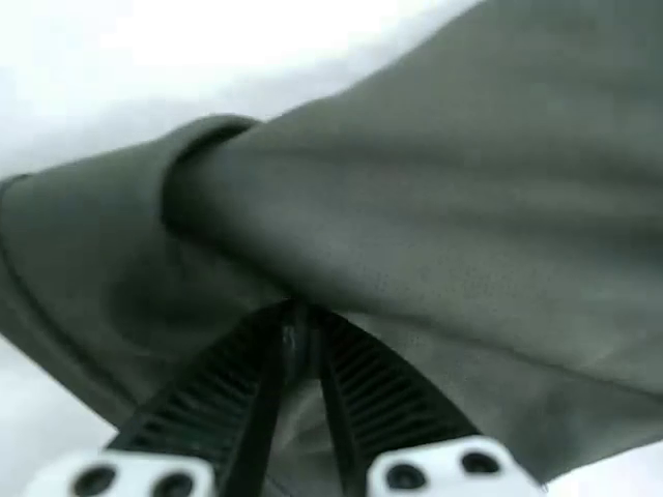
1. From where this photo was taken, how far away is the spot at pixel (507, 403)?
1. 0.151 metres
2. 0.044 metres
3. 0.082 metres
1. 0.151 metres
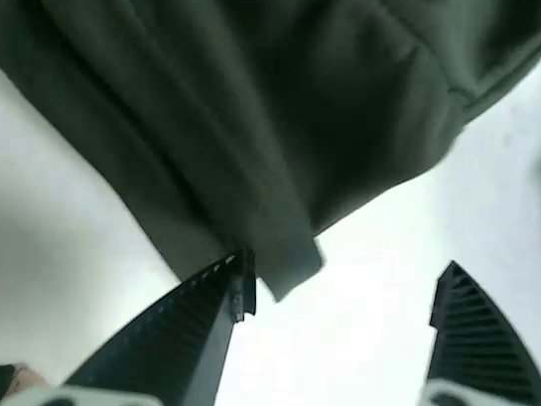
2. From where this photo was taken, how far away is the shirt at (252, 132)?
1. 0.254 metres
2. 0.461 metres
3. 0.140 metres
3. 0.140 metres
